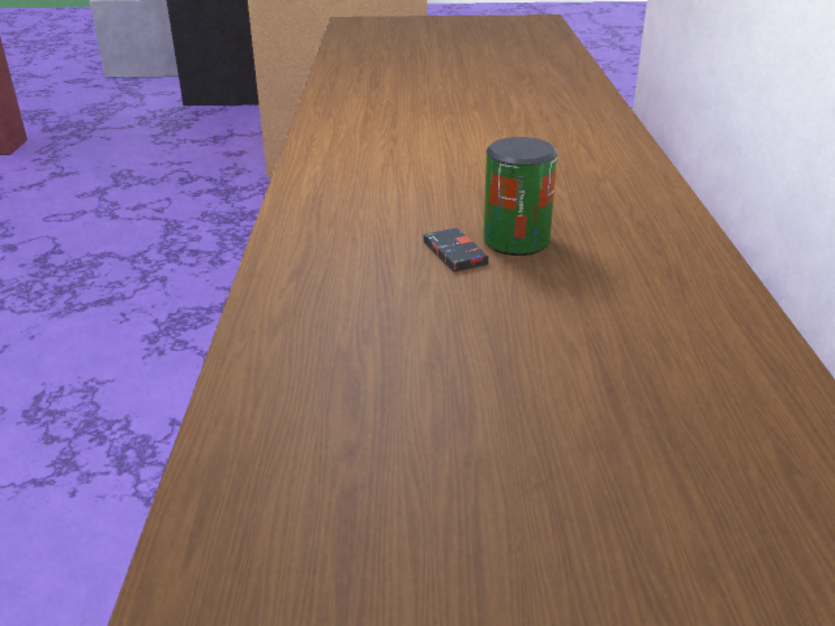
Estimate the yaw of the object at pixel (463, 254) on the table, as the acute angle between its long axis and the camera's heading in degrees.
23
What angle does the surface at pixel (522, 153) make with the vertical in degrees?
89
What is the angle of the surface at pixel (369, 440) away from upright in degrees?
90
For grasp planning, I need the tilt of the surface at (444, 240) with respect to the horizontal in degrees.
0
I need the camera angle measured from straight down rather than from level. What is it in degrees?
59
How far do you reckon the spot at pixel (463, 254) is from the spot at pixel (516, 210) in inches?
3
